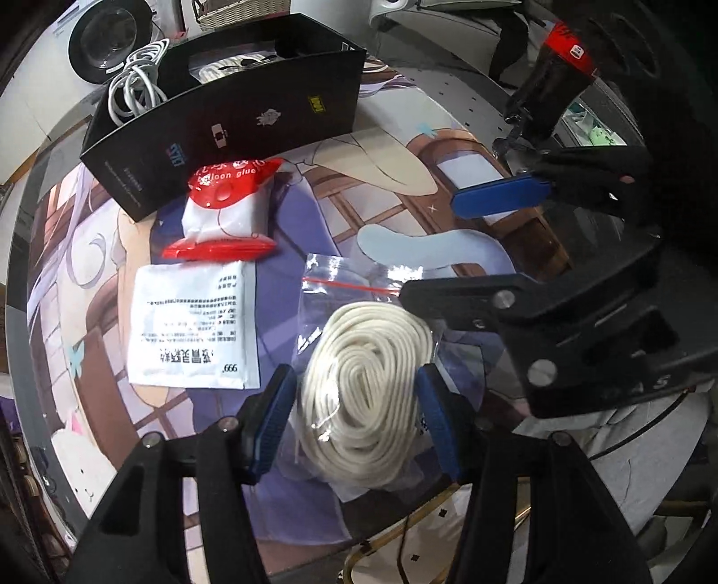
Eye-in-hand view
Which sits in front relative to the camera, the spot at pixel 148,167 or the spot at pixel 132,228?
spot at pixel 148,167

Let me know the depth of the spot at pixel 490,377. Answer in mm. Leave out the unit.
144

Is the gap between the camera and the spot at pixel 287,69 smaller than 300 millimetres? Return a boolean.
true

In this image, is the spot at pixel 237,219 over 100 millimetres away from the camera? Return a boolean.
true

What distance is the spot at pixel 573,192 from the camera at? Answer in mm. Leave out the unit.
95

